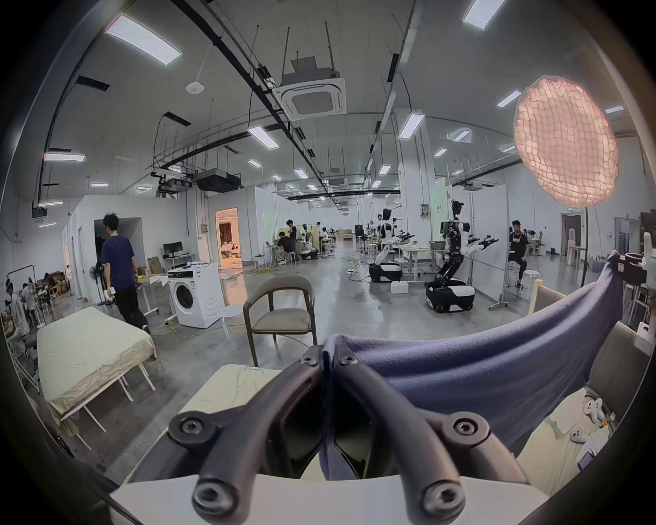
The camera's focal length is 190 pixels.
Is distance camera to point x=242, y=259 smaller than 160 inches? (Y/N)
N

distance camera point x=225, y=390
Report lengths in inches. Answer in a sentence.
Point x=225, y=390 sits 29 inches from the camera.

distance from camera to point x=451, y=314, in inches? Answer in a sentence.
The distance from the camera to point x=451, y=314 is 89 inches.

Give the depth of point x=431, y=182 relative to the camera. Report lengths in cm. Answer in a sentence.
Point x=431, y=182 has a depth from the camera of 517 centimeters.

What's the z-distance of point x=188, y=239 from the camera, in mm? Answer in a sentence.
The depth of point x=188, y=239 is 6335 millimeters.

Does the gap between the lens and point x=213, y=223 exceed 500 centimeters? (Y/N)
Y

